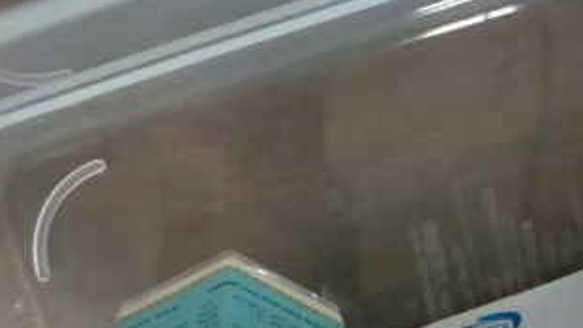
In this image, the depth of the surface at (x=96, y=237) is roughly 14 centimetres.
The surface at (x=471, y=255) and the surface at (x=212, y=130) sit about 7 centimetres from each other.
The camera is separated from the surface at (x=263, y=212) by 14 centimetres.
